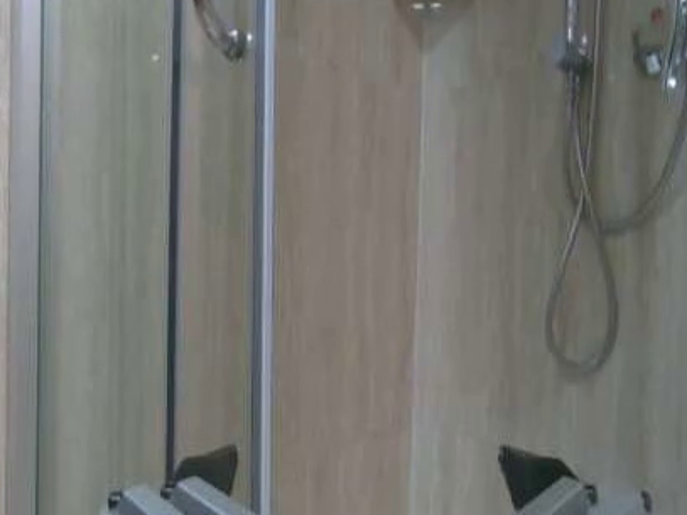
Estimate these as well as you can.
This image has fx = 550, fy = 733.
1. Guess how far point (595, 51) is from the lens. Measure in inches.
I'd estimate 40.4 in.
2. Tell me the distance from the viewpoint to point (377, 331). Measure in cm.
Close to 120.8 cm.
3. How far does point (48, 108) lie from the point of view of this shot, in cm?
The depth is 71.3 cm.
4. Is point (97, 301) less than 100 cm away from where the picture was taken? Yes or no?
yes
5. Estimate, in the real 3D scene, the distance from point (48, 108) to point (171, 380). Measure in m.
~0.403 m
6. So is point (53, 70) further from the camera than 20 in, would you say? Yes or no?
yes
